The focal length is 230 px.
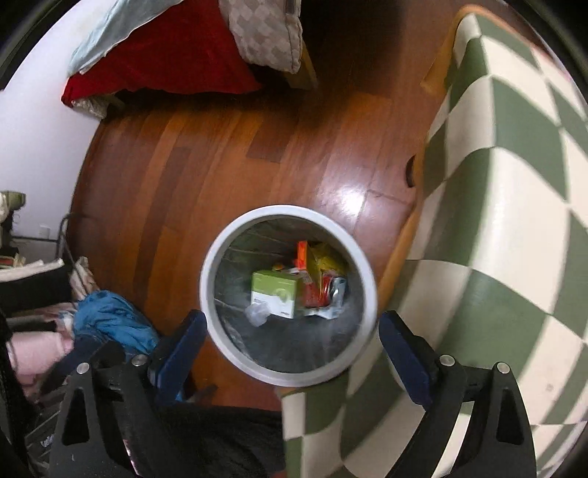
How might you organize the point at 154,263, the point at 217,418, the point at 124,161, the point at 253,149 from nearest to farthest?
1. the point at 217,418
2. the point at 253,149
3. the point at 154,263
4. the point at 124,161

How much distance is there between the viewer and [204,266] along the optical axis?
0.326 metres

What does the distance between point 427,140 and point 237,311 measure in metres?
0.395

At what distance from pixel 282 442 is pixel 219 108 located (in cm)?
96.2

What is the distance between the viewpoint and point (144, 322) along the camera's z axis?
26.24 inches

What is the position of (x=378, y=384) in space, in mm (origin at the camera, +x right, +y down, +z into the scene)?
(65, 100, 141)

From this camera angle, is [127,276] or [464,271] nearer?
[464,271]

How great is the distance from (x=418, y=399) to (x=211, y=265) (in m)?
0.312

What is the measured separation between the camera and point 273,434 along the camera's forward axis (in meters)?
0.282

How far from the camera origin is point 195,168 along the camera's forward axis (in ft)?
2.278

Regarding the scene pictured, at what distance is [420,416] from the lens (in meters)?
0.080

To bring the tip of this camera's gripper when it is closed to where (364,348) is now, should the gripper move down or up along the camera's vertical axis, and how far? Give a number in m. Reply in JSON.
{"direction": "down", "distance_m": 0.081}

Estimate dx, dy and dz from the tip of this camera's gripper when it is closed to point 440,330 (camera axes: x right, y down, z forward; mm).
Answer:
(79, 6, -31)

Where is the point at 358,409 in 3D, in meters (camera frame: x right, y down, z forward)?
(0.053, 0.125, 0.143)

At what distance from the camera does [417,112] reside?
0.494m

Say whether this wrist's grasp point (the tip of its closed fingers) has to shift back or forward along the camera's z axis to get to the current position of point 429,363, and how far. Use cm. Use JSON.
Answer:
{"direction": "back", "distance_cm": 6.5}

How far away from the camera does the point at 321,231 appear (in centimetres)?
31.9

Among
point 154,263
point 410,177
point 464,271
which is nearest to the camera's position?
point 464,271

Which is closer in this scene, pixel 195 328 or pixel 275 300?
pixel 195 328

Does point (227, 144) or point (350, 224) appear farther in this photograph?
point (227, 144)

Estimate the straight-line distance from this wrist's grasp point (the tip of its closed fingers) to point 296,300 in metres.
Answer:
0.275

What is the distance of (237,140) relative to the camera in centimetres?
65.0

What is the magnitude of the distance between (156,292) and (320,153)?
2.376 ft

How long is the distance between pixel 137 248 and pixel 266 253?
0.665 metres

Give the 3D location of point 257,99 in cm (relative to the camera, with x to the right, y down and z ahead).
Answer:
(-11.9, -51.3, 64.1)

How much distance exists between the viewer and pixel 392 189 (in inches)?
20.29

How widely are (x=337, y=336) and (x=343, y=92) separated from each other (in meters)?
0.658
